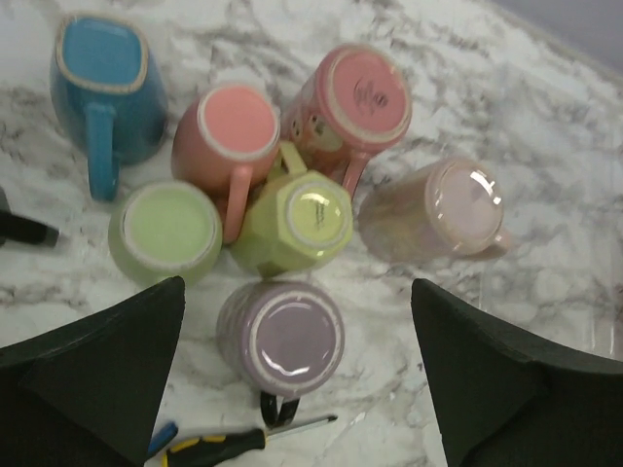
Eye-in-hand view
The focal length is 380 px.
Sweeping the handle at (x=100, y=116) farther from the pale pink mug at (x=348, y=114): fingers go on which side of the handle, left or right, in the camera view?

Right.

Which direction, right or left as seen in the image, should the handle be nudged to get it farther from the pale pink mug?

Left.

